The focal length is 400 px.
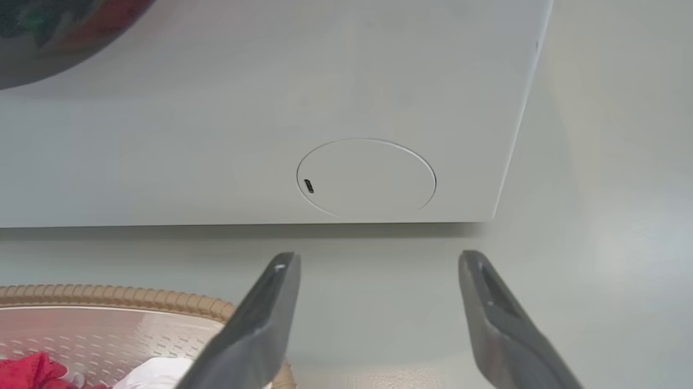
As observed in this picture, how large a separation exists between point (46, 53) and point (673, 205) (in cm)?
51.7

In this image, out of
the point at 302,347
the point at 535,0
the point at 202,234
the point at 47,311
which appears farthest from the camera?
the point at 202,234

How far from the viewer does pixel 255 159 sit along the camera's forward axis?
320 millimetres

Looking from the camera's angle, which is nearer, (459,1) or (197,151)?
(459,1)

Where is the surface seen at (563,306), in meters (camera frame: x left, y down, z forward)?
(-0.199, 0.101, 0.338)

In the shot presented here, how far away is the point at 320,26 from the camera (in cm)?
23.2

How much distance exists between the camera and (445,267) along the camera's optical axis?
15.13 inches

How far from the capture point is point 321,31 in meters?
0.234

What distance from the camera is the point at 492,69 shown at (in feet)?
0.792

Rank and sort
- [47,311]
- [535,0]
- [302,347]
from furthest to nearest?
[302,347] → [47,311] → [535,0]

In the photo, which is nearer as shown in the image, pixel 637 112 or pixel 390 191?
pixel 390 191

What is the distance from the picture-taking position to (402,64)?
0.803 ft

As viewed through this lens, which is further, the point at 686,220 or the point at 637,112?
the point at 637,112

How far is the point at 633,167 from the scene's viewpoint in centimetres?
42.1

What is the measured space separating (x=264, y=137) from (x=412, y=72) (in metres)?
0.115

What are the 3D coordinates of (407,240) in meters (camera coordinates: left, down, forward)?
(-0.063, 0.047, 0.412)

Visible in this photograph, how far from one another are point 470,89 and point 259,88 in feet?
0.427

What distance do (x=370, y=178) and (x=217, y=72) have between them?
129 mm

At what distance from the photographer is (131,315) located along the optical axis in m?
0.266

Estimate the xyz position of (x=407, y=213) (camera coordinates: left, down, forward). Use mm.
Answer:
(-55, 17, 360)

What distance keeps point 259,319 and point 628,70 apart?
2.034 ft

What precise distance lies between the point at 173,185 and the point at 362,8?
21.9 cm

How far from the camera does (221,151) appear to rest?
1.036 ft
